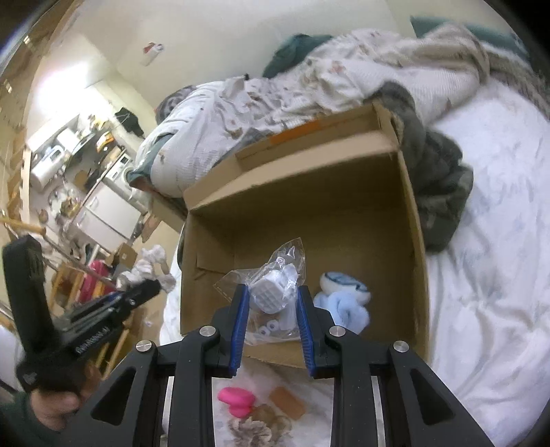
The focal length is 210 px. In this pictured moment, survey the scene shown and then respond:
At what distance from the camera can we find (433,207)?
7.75 inches

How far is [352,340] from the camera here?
0.070m

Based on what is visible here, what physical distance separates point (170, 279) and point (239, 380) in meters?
0.187

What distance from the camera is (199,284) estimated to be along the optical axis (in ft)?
0.963

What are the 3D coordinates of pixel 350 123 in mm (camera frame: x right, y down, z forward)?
(128, -191, 300)

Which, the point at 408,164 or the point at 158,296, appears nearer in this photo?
the point at 408,164

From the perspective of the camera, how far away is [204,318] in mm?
287

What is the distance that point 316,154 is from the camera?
0.831ft

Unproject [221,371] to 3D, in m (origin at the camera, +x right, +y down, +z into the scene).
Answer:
(-0.019, 0.049, 0.064)

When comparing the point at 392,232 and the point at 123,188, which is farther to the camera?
the point at 123,188

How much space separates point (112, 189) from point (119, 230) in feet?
1.903

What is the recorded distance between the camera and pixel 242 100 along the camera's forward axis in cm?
70.9

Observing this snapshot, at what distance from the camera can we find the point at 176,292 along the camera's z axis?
445 mm

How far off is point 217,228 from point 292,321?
0.241 metres

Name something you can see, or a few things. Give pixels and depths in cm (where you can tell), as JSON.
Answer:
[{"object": "beige lace scrunchie", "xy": [254, 430]}, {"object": "open cardboard box", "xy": [309, 193], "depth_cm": 24.2}, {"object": "light blue fluffy scrunchie", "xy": [344, 303], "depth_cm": 18.0}]

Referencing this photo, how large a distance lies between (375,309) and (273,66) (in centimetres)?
145.5

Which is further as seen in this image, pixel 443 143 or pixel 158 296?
pixel 158 296

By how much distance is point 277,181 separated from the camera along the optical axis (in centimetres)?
22.0
